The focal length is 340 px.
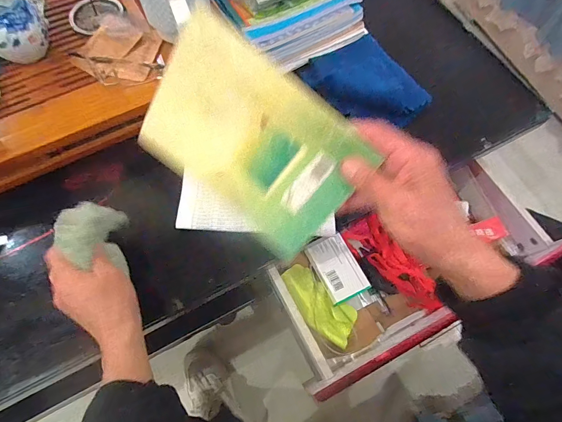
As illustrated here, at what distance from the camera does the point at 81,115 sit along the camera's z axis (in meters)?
0.451

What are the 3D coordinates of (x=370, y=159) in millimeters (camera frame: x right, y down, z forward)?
(75, -43, 287)

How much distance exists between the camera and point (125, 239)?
1.800 feet

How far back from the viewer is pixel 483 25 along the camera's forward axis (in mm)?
1114

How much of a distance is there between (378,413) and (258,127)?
0.743 meters

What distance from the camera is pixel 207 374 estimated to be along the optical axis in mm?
717

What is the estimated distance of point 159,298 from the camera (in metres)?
0.575

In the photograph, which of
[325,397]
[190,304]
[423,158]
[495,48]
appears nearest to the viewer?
[423,158]

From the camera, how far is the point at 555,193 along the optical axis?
100.0 cm

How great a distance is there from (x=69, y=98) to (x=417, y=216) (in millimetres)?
452

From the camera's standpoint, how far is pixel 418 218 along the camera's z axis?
0.853 feet

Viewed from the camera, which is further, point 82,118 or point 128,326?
point 82,118

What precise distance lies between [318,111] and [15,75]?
44.5 cm

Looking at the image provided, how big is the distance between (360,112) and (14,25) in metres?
0.464

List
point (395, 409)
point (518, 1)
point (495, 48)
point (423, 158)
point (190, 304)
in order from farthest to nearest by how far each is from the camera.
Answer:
point (495, 48) > point (518, 1) > point (395, 409) > point (190, 304) > point (423, 158)

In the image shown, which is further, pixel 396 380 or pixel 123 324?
pixel 396 380

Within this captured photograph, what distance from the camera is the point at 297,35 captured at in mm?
524

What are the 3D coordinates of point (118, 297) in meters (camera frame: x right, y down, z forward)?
(-0.166, 0.088, 0.339)

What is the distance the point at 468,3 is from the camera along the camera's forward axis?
1.127 m

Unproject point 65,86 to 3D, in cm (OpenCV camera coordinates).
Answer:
(-29.6, -17.1, 46.2)

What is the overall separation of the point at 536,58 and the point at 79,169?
1.206m

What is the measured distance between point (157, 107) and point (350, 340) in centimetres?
43.5

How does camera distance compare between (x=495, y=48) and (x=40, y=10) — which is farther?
(x=495, y=48)
